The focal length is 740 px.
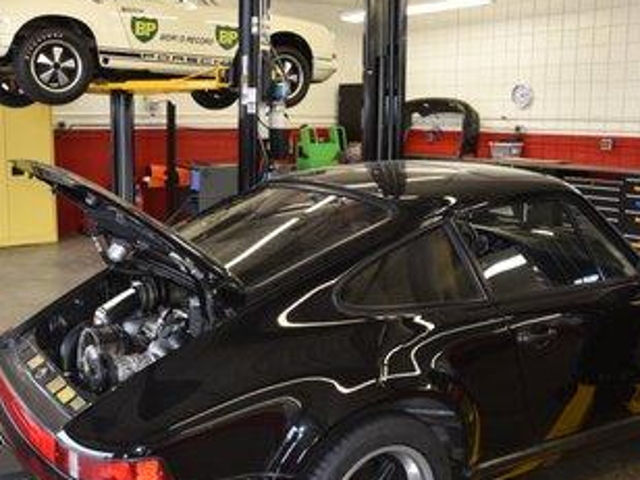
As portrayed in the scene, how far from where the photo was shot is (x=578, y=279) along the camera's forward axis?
273 centimetres

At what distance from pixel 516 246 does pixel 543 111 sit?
7.24m

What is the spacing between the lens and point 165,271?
2.26 meters

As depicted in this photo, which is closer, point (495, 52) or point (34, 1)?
point (34, 1)

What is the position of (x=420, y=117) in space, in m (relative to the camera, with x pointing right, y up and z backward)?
(1.42, 1.76, -10.60)

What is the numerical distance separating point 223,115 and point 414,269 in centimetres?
835

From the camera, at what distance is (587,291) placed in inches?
106

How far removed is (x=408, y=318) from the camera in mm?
2190

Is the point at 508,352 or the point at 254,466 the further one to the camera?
the point at 508,352

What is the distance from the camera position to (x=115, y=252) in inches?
92.0

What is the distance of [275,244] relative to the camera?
239 centimetres

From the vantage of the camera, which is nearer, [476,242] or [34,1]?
[476,242]

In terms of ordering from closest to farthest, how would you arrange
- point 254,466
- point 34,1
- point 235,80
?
point 254,466
point 34,1
point 235,80

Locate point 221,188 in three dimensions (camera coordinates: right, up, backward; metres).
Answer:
(-1.11, 0.58, -8.12)

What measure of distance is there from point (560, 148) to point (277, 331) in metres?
7.95

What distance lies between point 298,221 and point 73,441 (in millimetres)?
1068

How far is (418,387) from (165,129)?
26.9 ft

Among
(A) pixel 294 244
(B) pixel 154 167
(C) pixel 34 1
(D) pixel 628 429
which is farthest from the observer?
(B) pixel 154 167

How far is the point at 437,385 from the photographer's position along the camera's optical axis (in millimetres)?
2196

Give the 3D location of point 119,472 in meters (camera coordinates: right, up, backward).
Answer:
(-0.49, -0.56, -1.77)

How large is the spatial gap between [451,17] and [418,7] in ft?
7.41

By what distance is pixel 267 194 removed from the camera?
2.93m

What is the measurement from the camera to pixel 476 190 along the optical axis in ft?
8.55
